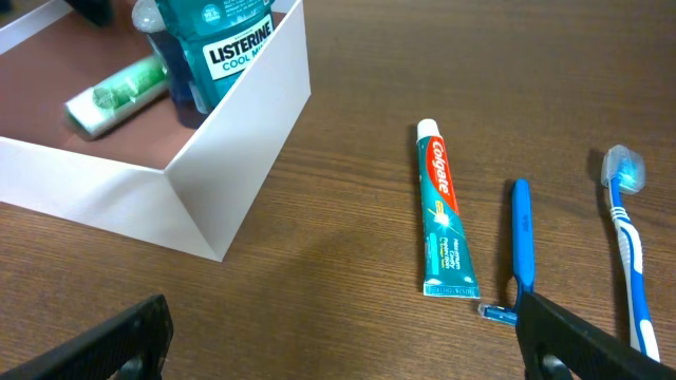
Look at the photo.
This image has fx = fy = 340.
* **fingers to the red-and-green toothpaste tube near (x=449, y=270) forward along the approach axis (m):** 0.099
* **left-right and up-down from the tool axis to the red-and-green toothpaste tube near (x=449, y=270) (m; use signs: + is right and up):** (+0.070, -0.062)
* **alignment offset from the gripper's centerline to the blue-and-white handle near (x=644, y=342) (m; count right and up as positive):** (+0.167, -0.081)
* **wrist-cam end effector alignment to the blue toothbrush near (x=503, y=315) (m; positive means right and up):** (+0.096, -0.076)
